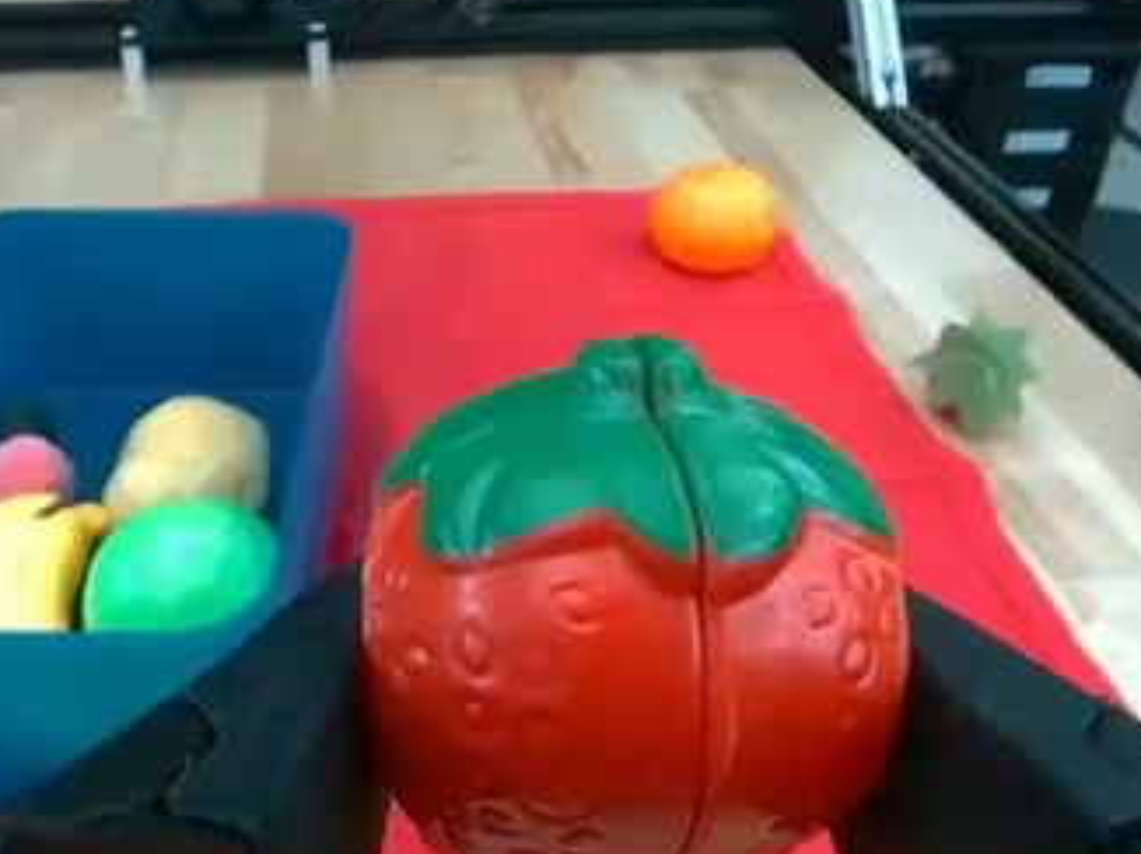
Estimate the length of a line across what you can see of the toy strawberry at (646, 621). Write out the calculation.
Physical span ≈ 4.2 cm
Edge pixels: (378, 748), (888, 507)
Span in the image = sqrt((888 - 378)^2 + (748 - 507)^2) = 564 px
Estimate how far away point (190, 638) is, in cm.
21.8
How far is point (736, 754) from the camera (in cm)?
7.5
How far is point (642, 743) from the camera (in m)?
0.075
